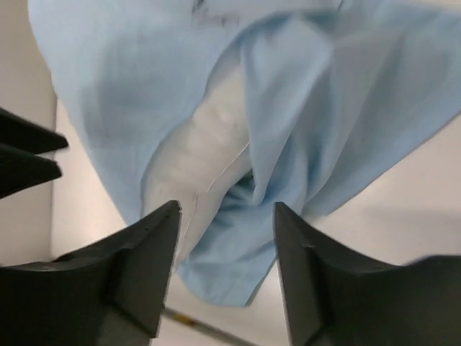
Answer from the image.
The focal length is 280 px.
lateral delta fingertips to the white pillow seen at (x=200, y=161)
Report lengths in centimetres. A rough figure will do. left: 4
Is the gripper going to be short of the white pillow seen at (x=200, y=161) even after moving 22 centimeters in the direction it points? No.
